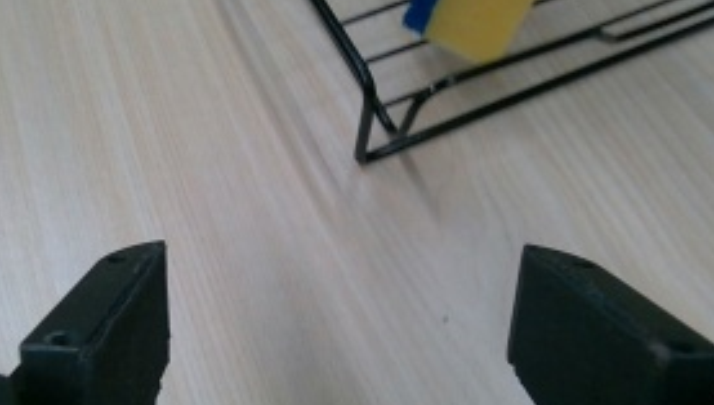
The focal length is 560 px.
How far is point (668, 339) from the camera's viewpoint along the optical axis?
0.236ft

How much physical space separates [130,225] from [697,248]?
7.87 inches

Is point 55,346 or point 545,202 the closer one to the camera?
point 55,346

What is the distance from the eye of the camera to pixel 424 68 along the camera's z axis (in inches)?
9.24

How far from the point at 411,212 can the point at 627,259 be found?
7.6cm

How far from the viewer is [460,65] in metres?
0.24

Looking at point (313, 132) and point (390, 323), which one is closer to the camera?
point (390, 323)

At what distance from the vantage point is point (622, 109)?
23.6 cm

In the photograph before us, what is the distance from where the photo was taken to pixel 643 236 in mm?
211

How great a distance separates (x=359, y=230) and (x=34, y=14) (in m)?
0.17

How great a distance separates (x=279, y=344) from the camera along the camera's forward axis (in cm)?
17.9

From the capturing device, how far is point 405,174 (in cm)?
21.2

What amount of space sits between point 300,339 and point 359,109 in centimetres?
9.3

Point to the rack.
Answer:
(385, 109)

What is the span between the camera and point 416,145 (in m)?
0.22

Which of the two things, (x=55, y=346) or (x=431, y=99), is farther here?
(x=431, y=99)

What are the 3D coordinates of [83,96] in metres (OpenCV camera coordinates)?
(-0.109, -0.042, 0.214)

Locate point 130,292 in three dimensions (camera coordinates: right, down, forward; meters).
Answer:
(-0.033, 0.013, 0.078)
